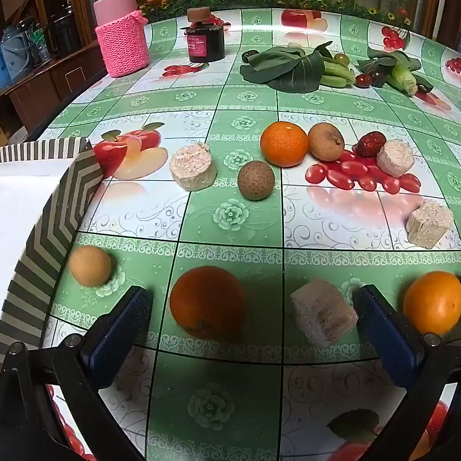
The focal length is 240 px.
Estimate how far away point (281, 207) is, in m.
0.144
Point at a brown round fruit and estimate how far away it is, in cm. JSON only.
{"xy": [326, 141], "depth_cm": 15.0}
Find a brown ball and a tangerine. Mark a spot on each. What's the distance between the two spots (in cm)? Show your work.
Brown ball: at (256, 181), depth ≈ 13.5 cm
Tangerine: at (284, 143), depth ≈ 14.8 cm
Difference across the image ≈ 3.2 cm
Depth difference = 14.8 - 13.5 = 1.3 cm
Distance = sqrt(difference across the image^2 + depth difference^2) = sqrt(3.2^2 + 1.3^2) = 3.5 cm
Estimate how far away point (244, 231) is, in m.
0.134
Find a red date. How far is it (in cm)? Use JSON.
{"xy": [370, 144], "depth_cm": 16.1}
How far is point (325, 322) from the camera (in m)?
0.080
